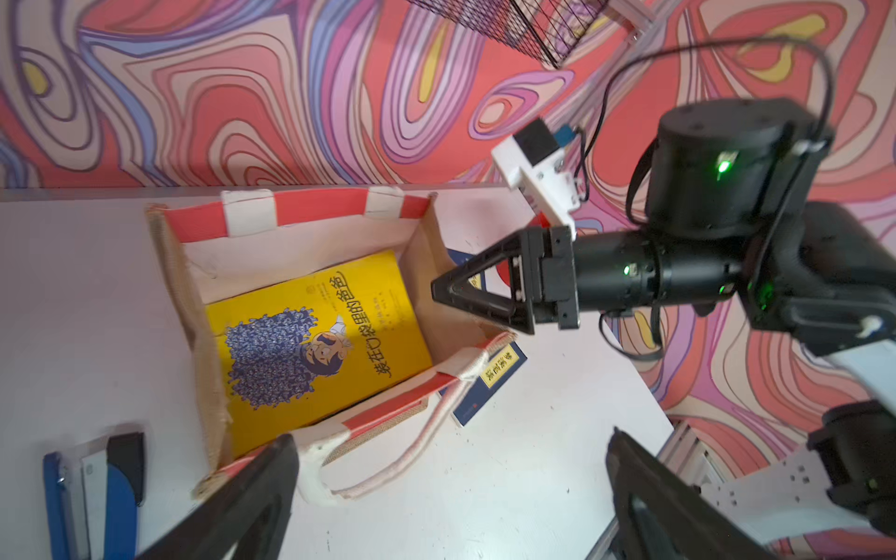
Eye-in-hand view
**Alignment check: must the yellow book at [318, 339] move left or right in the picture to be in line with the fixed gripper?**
right

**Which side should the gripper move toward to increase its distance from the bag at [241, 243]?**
right

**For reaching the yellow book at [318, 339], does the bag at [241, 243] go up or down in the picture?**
down

